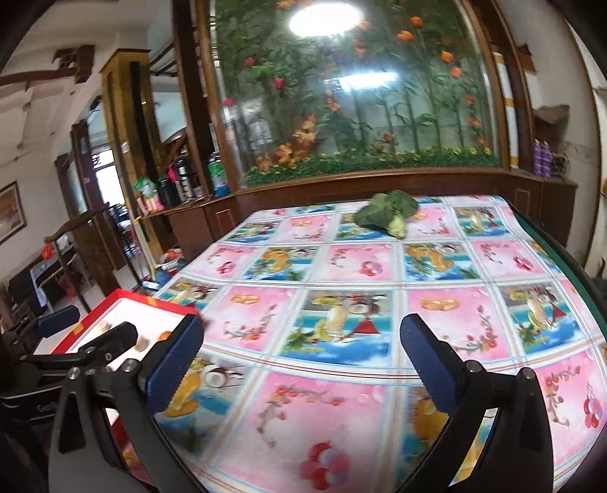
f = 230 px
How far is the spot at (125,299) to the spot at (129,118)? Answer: 201.5 cm
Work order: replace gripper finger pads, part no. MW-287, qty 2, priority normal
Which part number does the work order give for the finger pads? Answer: MW-287
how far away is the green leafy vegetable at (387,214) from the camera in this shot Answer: 43.6 cm, roughly.
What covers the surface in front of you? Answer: A colourful patterned tablecloth
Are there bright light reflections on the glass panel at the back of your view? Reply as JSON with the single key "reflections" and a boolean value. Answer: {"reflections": true}
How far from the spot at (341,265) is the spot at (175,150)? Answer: roughly 201.2 cm
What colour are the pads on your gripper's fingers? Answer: The pads on the fingers are dark blue.
